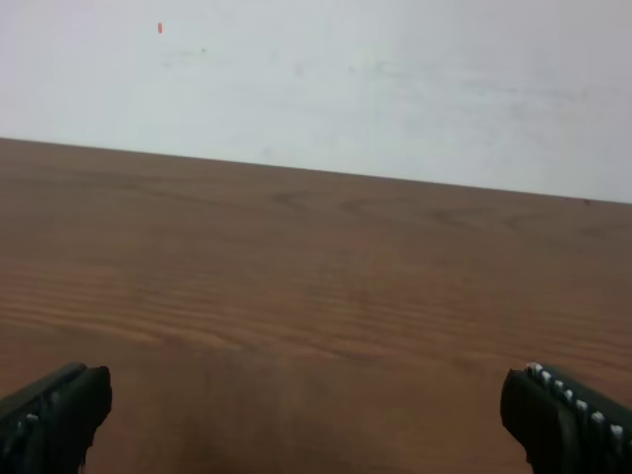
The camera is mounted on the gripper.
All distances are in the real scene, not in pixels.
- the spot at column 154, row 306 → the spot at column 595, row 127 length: 59.4 cm
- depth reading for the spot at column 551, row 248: 49.6 cm
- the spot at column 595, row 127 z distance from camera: 57.6 cm
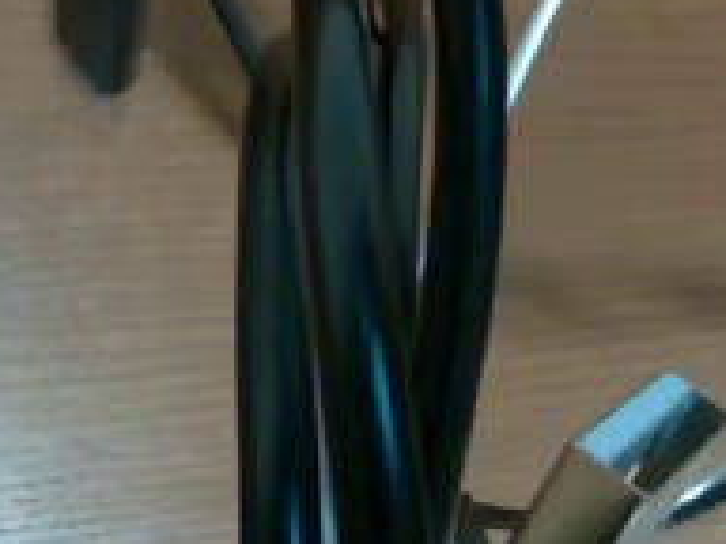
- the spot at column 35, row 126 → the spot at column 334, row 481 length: 19.7 cm
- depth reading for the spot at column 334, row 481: 7.0 cm
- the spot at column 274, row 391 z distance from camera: 7.3 cm
